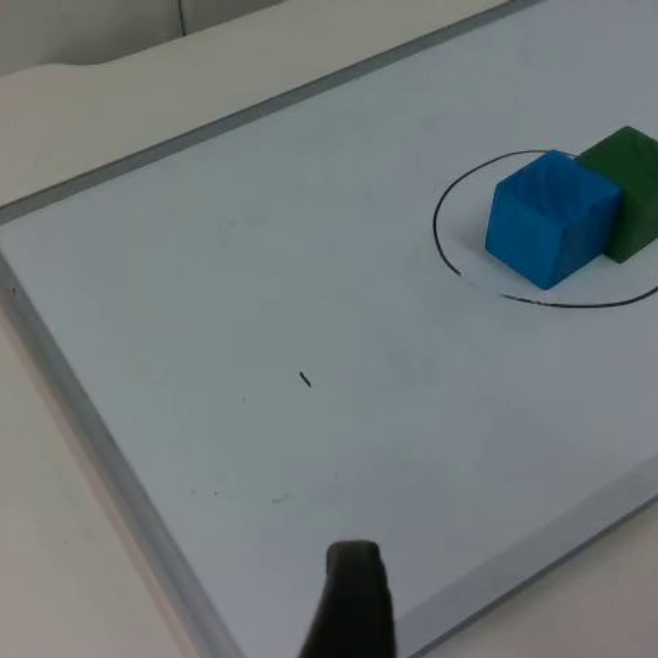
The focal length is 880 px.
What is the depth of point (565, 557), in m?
0.412
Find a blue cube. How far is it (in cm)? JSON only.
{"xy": [556, 208], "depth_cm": 48.7}
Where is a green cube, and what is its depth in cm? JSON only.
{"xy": [652, 173], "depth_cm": 50.3}
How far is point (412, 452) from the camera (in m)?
0.453
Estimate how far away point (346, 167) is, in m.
0.607
